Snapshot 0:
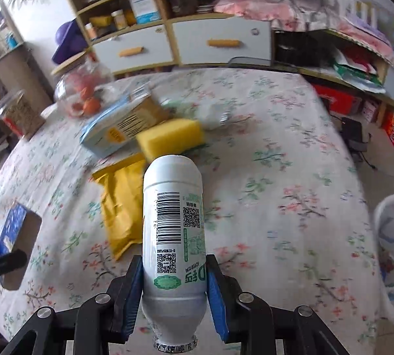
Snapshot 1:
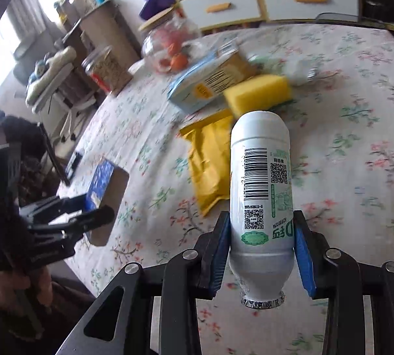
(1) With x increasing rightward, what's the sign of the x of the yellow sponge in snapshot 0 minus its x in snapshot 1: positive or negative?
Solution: Negative
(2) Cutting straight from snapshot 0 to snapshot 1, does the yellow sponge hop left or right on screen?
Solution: Right
